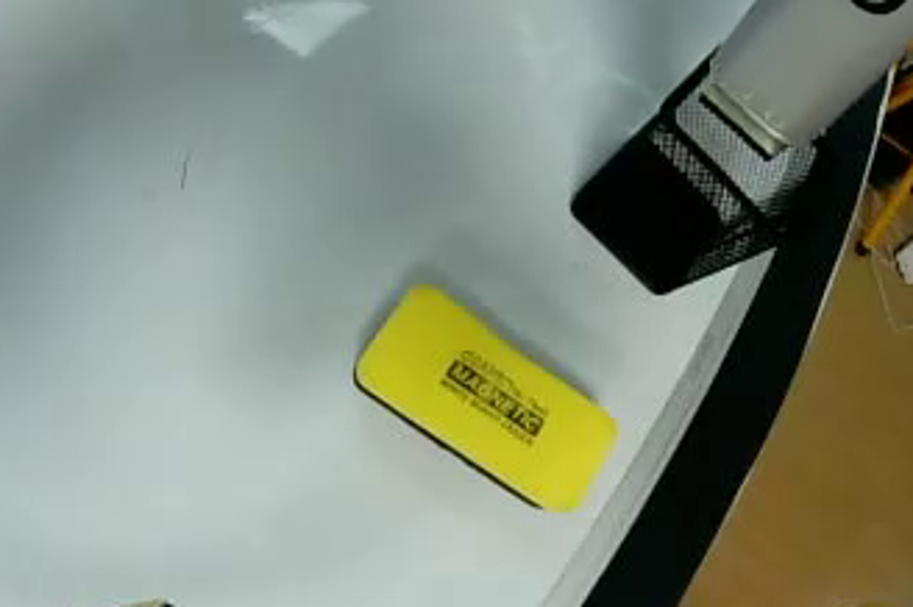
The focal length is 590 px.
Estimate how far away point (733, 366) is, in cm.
31.8
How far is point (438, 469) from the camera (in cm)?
25.4
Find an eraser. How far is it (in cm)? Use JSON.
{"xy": [485, 391], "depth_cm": 24.1}
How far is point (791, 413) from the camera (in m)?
1.339
